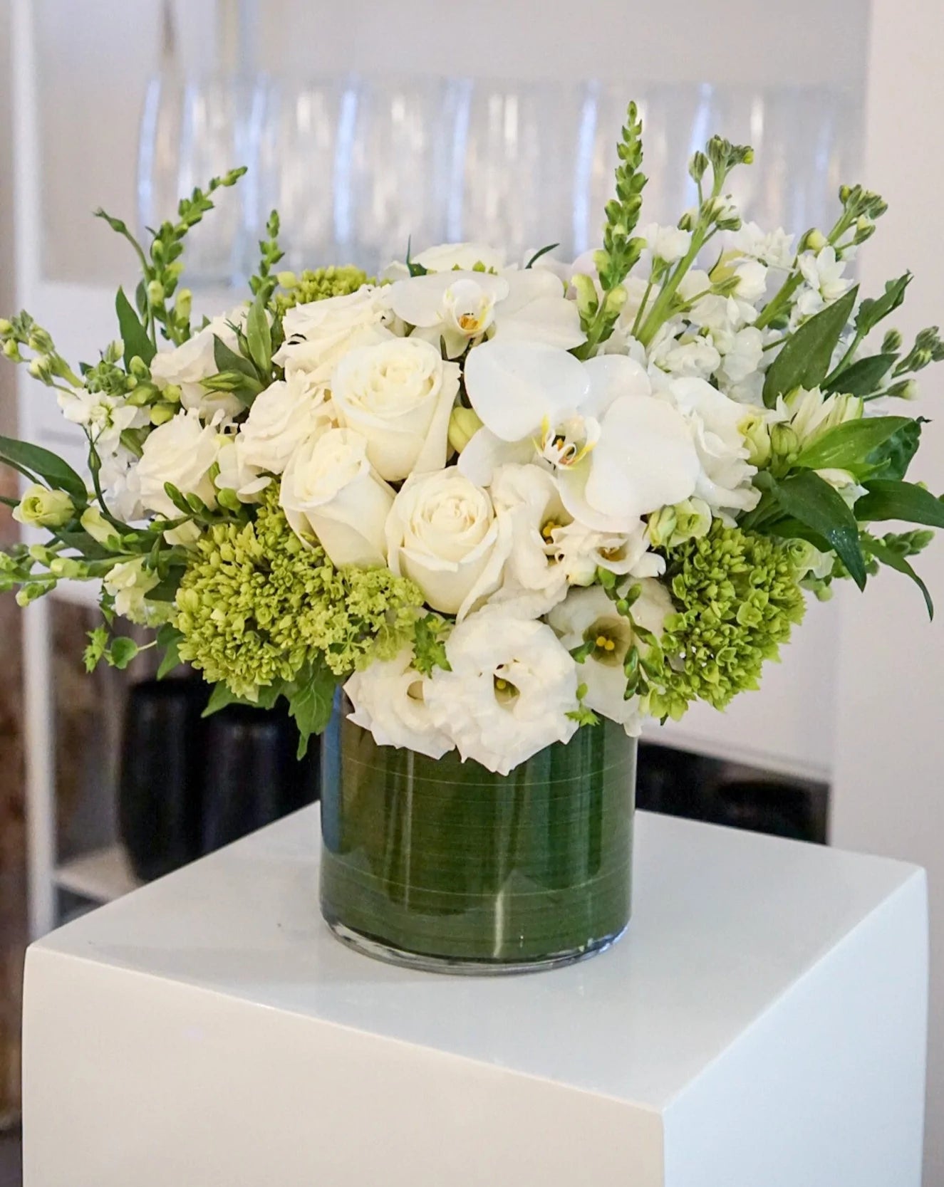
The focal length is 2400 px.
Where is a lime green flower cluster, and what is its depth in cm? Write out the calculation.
Position in the image: (285, 607)
Edge pixels: (178, 597), (413, 619)
Apparent span = √((413 - 178)² + (619 - 597)²) = 236 px
Real span ≈ 10.7 cm
Depth = focal length · real span / apparent span = 2400 · 10.7 / 236 = 108.8 cm
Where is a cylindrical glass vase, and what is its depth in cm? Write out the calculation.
Position in the image: (477, 852)
Edge pixels: (323, 852), (632, 850)
Apparent span = √((632 - 323)² + (852 - 850)²) = 309 px
Real span ≈ 15.2 cm
Depth = focal length · real span / apparent span = 2400 · 15.2 / 309 = 118.1 cm
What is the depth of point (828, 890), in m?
1.313
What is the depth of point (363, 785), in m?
1.188
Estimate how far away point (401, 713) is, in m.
1.117
